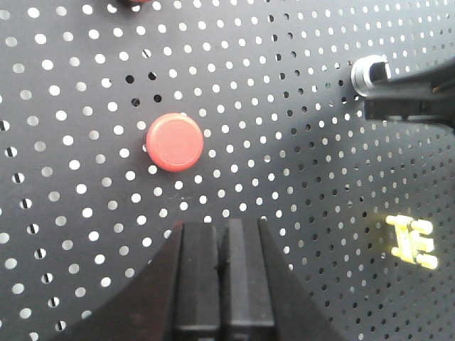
the red button @ <174, 143> span across: 41 mm
the pegboard range from camera: 291 mm
